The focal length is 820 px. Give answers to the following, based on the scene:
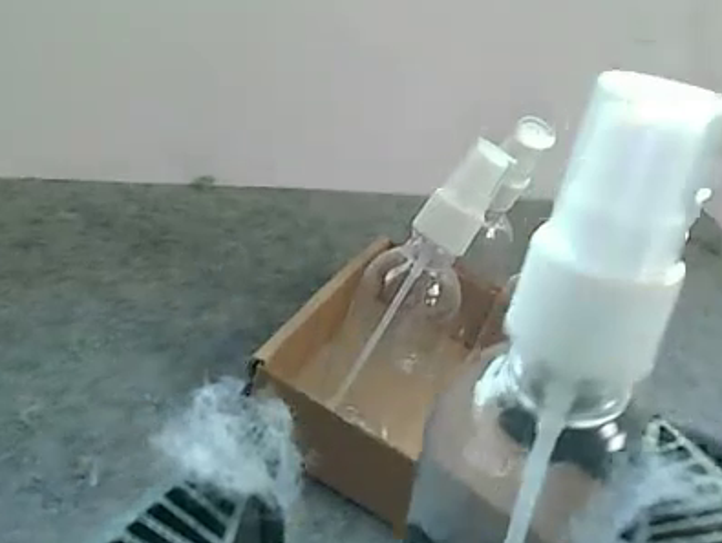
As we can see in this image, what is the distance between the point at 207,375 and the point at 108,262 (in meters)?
0.094

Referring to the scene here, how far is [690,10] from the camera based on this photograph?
0.615 metres

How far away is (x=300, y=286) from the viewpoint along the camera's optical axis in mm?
459

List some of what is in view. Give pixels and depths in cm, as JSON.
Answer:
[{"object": "box", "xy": [326, 417], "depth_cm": 32.6}, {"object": "bottle", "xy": [518, 472], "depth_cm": 13.9}]

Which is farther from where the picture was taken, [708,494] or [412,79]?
[412,79]

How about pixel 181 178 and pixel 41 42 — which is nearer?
pixel 41 42

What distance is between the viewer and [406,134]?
22.41 inches

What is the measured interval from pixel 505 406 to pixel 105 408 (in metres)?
0.242

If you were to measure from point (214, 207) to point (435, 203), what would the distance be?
22.6cm

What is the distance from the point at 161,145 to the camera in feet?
1.624

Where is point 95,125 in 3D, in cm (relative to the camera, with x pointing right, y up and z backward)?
(-15.1, 8.3, -47.0)

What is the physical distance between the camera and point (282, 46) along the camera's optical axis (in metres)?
0.491

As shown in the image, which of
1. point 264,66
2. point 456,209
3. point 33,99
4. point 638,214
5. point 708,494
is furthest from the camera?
point 264,66

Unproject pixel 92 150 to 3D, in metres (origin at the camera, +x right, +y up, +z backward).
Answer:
(-0.156, 0.070, -0.477)

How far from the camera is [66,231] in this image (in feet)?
1.436

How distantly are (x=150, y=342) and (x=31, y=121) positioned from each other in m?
0.157

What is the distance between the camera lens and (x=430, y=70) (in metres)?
0.547

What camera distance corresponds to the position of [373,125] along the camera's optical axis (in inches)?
21.78
